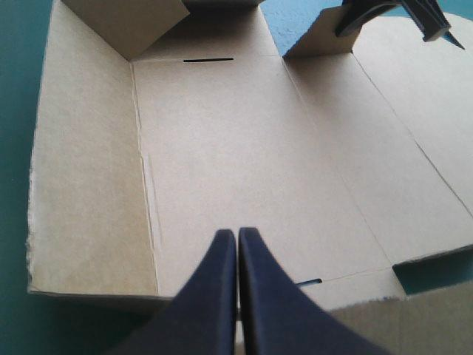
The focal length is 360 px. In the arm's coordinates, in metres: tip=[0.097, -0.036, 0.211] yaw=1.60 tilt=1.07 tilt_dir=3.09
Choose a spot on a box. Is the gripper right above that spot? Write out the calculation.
Box: pixel (334, 149)
Where the gripper would land: below the picture
Offset right in the picture: about 0.126 m
Offset up in the picture: about 0.191 m
Picture right, in the arm's axes = (cos(yaw), sin(yaw)) = (cos(1.60), sin(1.60)) = (-0.029, 1.000)
Picture up, in the arm's axes = (-sin(yaw), cos(yaw)) = (-1.000, -0.029)
Move = offset right * picture right + offset up * picture up = 0.126 * (-0.029, 1.000) + 0.191 * (-1.000, -0.029) = (-0.195, 0.120) m
Goal = tip + move = (0.097, -0.036) + (-0.195, 0.120) = (-0.098, 0.084) m
Distance to move = sqrt((-0.195)^2 + 0.120^2) = 0.229 m
Lined up (within 0.02 m)? 0.229 >= 0.02, so no
